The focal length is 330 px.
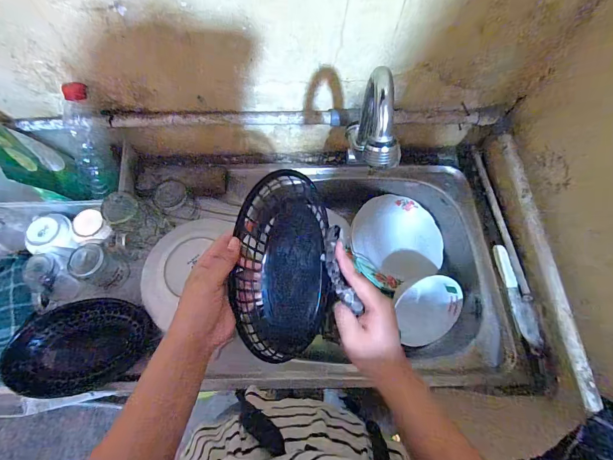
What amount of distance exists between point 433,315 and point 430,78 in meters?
0.44

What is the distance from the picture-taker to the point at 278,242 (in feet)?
1.13

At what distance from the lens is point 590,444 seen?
1.370 feet

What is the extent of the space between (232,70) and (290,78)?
0.307 ft

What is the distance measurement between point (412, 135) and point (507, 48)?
21.9 centimetres

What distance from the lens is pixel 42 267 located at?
0.51m

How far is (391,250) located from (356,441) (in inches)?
15.93

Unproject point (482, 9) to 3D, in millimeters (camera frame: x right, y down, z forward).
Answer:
(229, -288, 430)

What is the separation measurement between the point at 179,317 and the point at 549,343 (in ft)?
1.93

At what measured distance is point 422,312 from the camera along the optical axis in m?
0.69

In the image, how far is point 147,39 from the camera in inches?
17.26

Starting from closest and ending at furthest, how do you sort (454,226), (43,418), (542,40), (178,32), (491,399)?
(178,32)
(542,40)
(491,399)
(454,226)
(43,418)

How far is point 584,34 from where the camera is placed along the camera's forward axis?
1.538 feet

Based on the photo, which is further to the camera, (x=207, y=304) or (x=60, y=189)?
(x=60, y=189)

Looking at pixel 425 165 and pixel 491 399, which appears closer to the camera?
pixel 491 399

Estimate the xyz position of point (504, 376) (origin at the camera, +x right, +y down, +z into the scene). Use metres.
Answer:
(0.320, 0.236, 0.559)

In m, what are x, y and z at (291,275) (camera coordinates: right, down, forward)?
(-0.017, 0.049, 0.354)

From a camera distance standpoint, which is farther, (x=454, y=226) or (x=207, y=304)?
(x=454, y=226)

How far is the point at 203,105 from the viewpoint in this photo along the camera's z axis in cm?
53.8

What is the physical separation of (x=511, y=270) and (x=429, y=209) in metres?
0.20

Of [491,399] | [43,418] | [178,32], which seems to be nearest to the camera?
[178,32]

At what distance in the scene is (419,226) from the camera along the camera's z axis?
746 millimetres

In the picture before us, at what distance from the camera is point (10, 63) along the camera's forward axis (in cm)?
45.9
